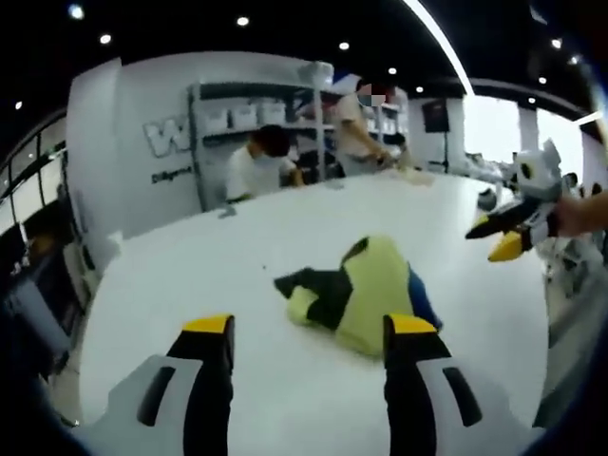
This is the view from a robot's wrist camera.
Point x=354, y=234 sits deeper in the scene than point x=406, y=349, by 49.9cm.
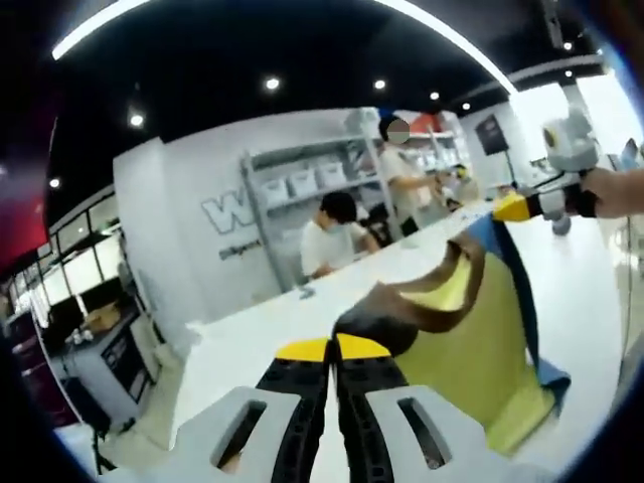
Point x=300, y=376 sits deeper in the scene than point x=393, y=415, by 2.6cm.
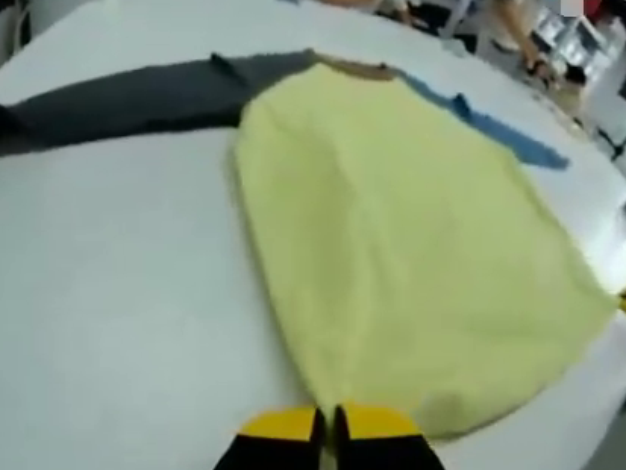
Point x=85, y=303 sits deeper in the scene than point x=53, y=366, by 3.0cm.
